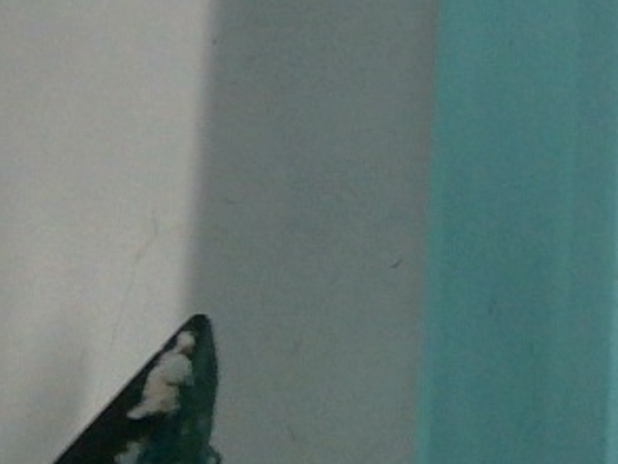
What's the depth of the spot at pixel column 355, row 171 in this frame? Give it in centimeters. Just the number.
16.8
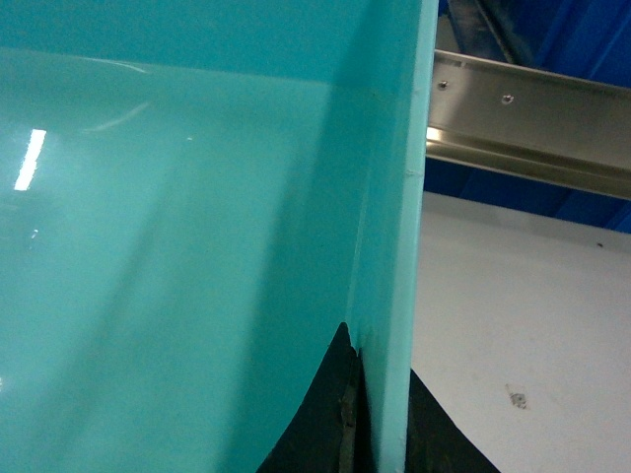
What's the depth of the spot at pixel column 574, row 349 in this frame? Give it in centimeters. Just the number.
36.8
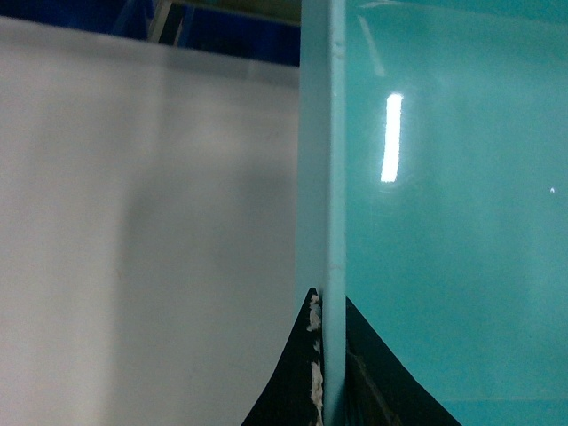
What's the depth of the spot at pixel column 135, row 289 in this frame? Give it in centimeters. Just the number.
27.0
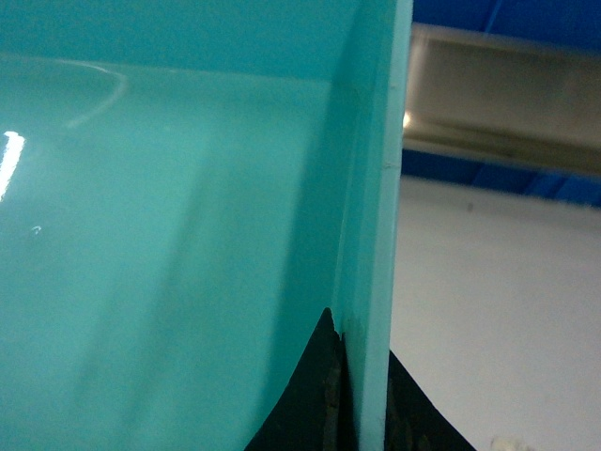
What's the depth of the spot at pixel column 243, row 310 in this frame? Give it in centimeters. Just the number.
16.7
